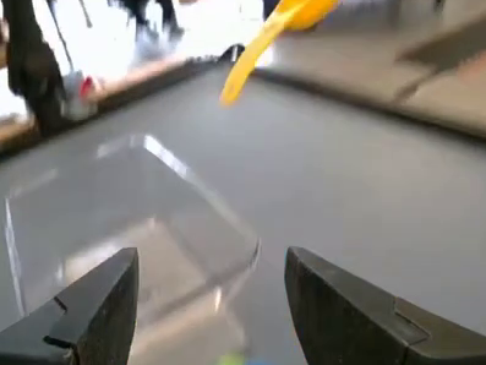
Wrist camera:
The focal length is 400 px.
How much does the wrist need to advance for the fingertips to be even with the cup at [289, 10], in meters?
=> 0.240 m
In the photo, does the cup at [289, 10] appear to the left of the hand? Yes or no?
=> no
